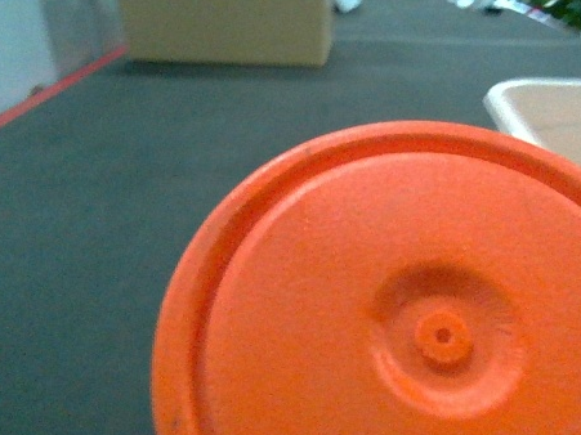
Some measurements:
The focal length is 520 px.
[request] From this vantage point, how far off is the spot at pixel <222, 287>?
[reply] Around 74 mm.
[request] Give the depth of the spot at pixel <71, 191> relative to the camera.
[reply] Around 658 mm.
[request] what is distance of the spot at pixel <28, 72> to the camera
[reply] Around 1041 mm.
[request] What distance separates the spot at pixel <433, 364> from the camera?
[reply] Around 71 mm.
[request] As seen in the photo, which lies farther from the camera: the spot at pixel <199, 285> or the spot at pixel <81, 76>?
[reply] The spot at pixel <81, 76>.
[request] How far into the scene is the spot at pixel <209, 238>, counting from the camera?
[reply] Around 75 mm.
